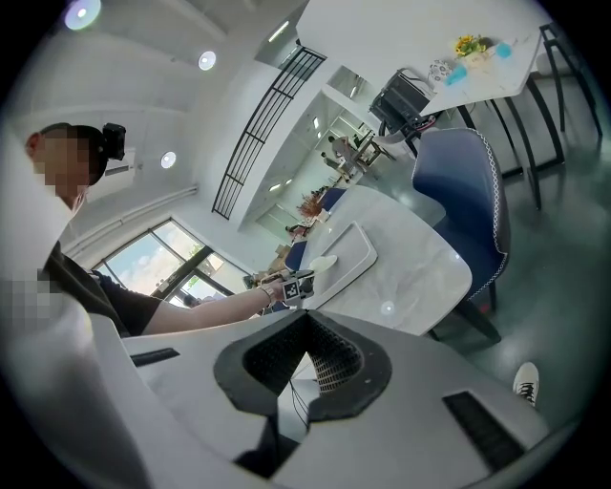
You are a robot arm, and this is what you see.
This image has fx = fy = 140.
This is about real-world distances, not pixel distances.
The Euclidean distance from the spot at [205, 142] to the spot at [343, 224] measures 5.28 m.
Of the spot at [243, 151] and the spot at [372, 273], the shallower in depth is the spot at [372, 273].
Measured in 3D, the distance from the spot at [395, 206] to the spot at [222, 241] is 4.89 m.
From the camera's viewpoint, the farther of the spot at [283, 214] and the spot at [222, 241] is the spot at [283, 214].
The spot at [372, 273] and the spot at [243, 151] are 4.81 m apart.
The range from the camera to the spot at [395, 206] is 0.42 m.
The z-distance from the camera to the spot at [205, 142] is 3.51 m.
